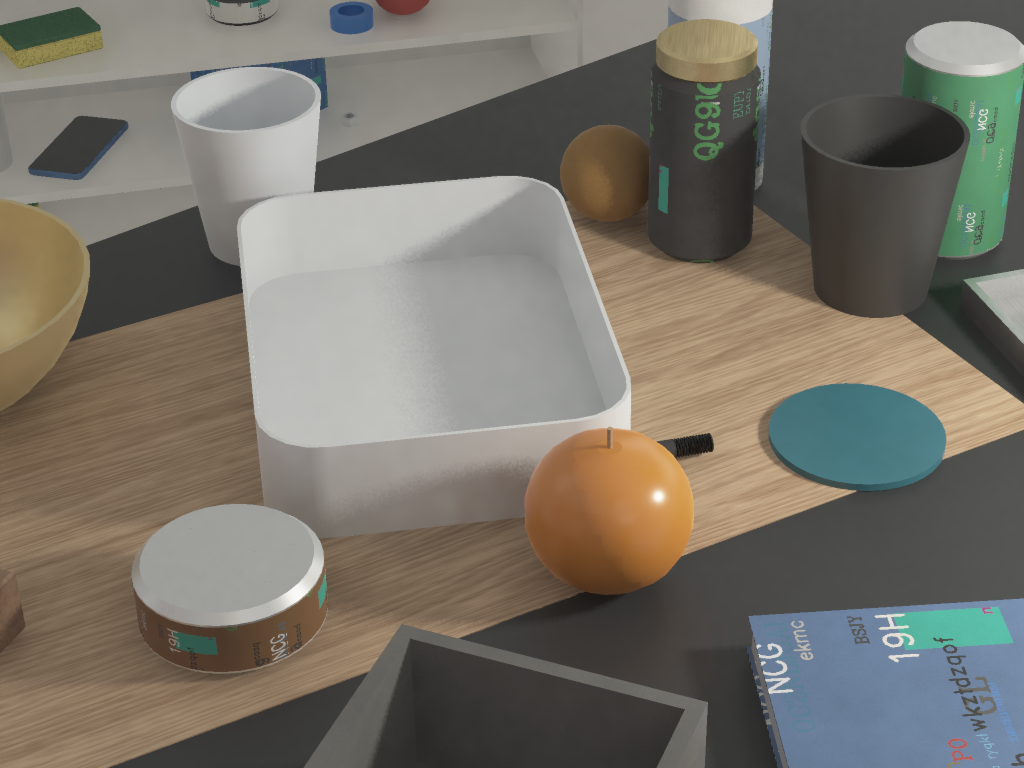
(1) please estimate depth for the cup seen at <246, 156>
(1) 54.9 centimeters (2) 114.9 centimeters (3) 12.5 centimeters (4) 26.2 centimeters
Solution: 2
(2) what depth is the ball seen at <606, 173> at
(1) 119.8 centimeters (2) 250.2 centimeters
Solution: 1
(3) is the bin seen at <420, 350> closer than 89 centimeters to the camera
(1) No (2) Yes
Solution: 1
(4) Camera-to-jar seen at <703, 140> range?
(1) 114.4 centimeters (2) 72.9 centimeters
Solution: 1
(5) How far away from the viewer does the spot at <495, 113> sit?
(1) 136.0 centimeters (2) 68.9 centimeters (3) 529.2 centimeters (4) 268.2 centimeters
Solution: 1
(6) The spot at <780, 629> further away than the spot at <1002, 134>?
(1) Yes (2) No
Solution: 2
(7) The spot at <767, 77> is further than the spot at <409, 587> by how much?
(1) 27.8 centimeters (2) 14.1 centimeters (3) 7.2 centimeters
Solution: 1
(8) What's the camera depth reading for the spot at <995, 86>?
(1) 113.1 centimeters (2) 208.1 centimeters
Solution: 1
